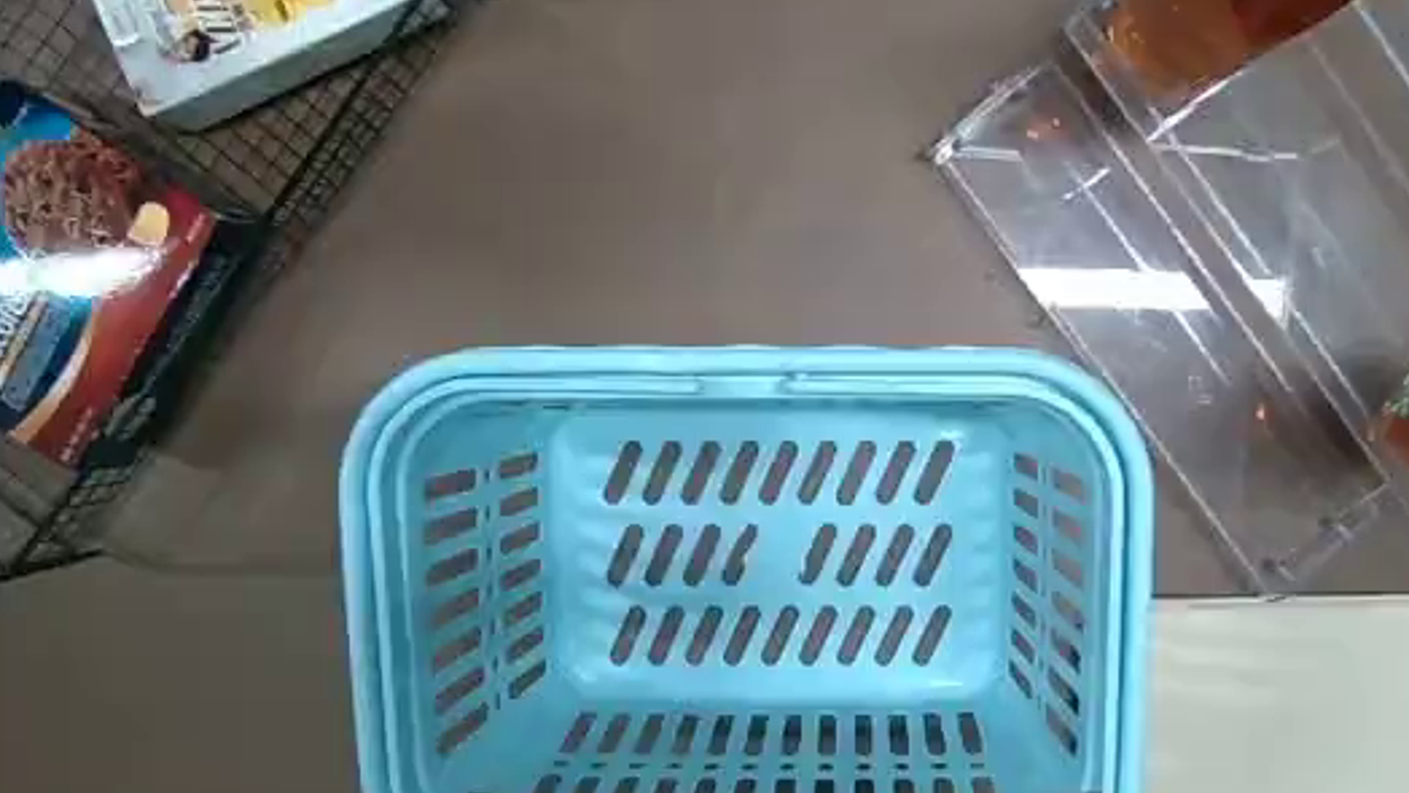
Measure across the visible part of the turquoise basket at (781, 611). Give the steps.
Physical size ≈ 31.8 cm
Edges: (350, 630), (1144, 630)
Apparent size = 1144 - 350 = 794 px
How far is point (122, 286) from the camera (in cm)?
51.3
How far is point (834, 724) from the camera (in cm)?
57.5
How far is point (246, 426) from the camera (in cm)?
58.5
